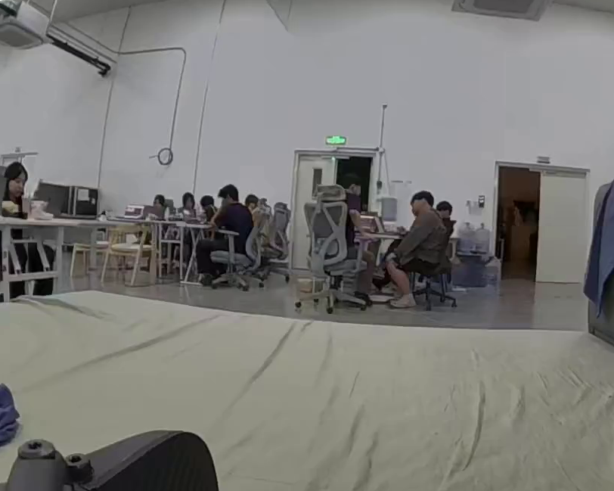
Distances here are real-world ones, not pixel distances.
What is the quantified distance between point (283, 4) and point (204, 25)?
1.882 m

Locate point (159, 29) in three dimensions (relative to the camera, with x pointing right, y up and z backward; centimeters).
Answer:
(-349.2, 443.9, -843.1)

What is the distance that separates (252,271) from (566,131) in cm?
572.6

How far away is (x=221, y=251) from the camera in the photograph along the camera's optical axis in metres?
5.167

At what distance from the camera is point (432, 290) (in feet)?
15.107

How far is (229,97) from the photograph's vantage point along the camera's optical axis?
7.973m

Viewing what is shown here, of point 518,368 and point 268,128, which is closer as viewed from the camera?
point 518,368

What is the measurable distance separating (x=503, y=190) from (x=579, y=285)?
2151mm

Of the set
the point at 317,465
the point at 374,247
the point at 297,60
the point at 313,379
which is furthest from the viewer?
the point at 297,60

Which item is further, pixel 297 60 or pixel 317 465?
pixel 297 60

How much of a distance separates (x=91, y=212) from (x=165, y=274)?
3.824m

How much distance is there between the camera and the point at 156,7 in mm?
8469

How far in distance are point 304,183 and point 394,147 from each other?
66.99 inches

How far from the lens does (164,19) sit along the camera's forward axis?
8.401m

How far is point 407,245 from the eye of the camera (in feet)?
14.252

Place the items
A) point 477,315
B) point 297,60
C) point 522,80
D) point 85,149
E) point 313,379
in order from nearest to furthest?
point 313,379, point 477,315, point 522,80, point 297,60, point 85,149

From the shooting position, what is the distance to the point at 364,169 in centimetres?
732.8

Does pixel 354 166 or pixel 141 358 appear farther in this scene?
pixel 354 166

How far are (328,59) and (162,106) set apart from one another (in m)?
3.492

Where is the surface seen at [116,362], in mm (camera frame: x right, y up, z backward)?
(-441, -254, -913)

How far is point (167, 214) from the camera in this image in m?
6.591

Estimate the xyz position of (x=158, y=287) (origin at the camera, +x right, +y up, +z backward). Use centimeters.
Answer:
(-182.1, -50.3, -512.3)

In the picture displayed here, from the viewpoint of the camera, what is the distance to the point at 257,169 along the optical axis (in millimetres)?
7831
